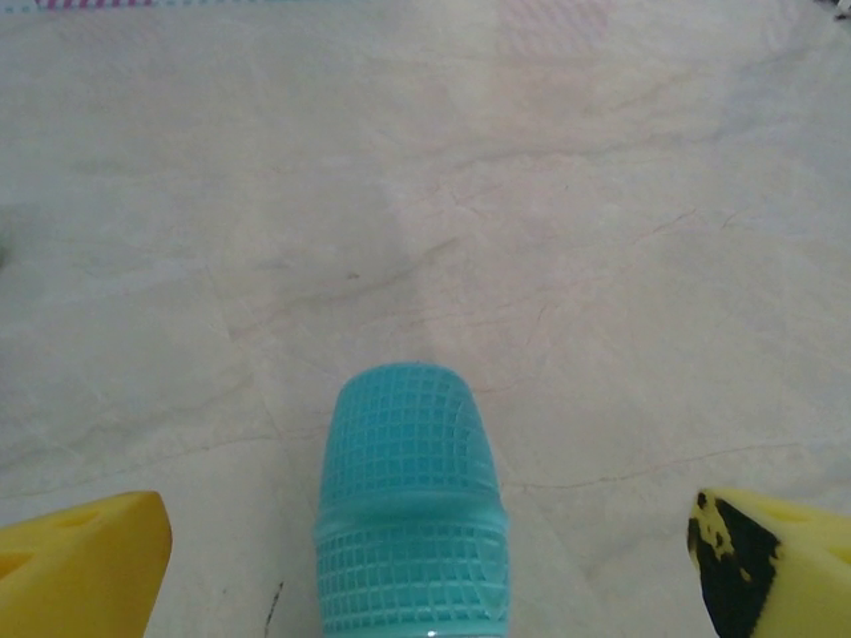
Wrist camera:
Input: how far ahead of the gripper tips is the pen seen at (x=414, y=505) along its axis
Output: About 1.2 centimetres.
